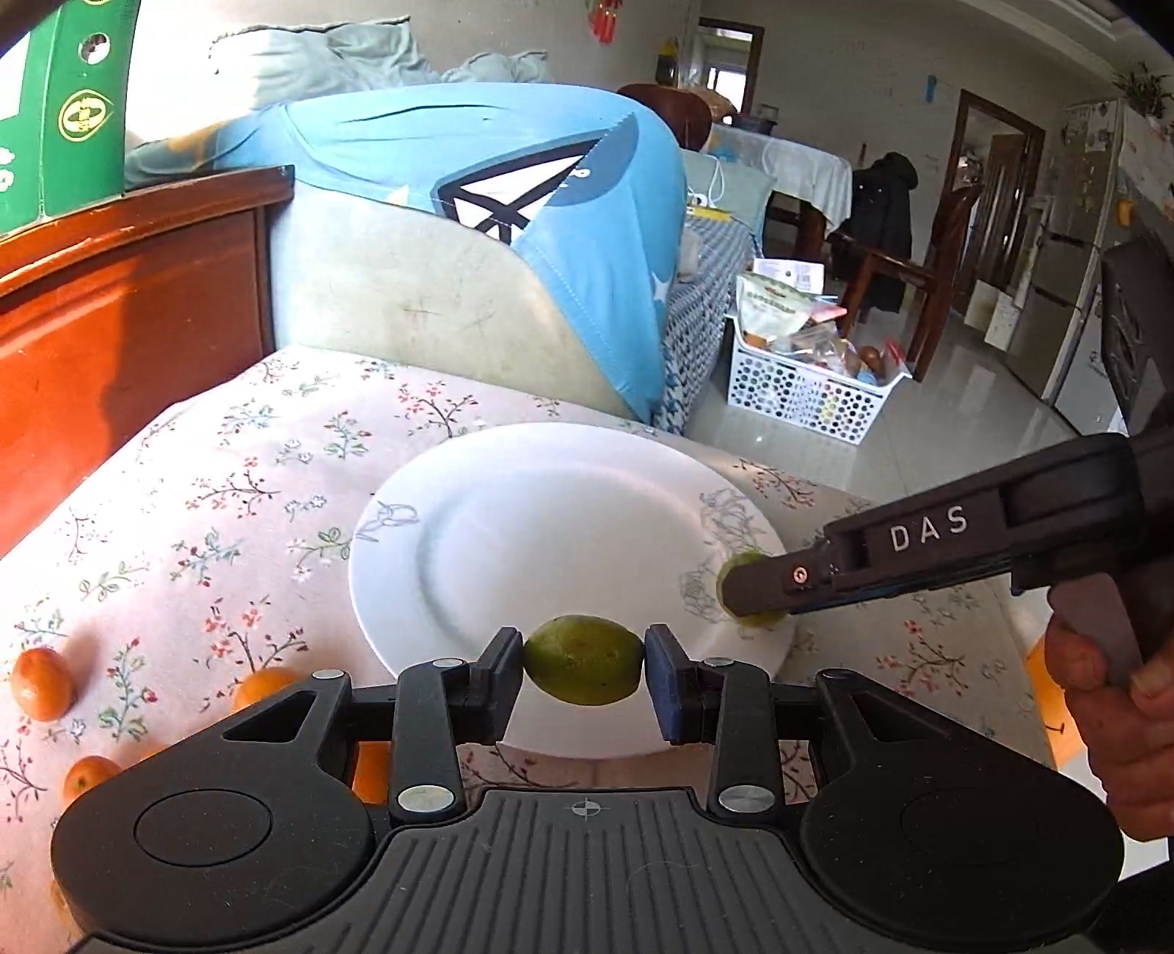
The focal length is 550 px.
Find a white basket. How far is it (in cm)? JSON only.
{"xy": [808, 382], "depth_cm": 111.7}
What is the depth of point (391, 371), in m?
0.368
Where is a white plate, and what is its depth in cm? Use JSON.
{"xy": [514, 529], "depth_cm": 26.4}
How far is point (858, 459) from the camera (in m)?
1.145
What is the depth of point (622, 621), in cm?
22.9
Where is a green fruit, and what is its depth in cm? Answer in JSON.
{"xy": [585, 659], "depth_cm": 12.9}
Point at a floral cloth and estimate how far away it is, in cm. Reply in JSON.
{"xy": [221, 478], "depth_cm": 26.6}
